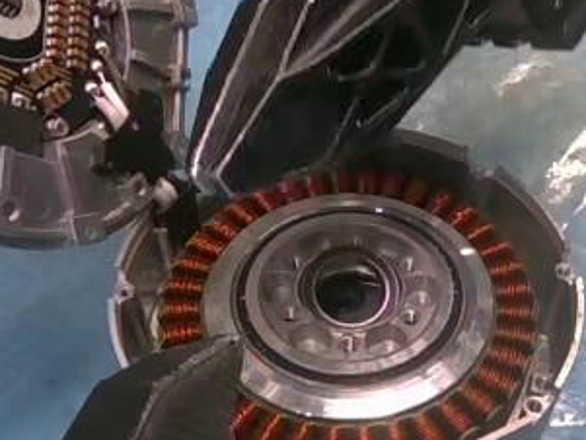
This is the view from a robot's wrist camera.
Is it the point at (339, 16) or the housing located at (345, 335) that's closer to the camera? the point at (339, 16)
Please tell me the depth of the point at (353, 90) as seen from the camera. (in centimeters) about 12.2 centimeters
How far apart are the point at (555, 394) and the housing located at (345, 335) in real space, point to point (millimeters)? about 42 millimeters
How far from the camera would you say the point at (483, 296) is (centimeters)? about 15.4 centimeters
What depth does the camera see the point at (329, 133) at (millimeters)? about 123 millimeters
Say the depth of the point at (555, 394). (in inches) about 5.2 inches
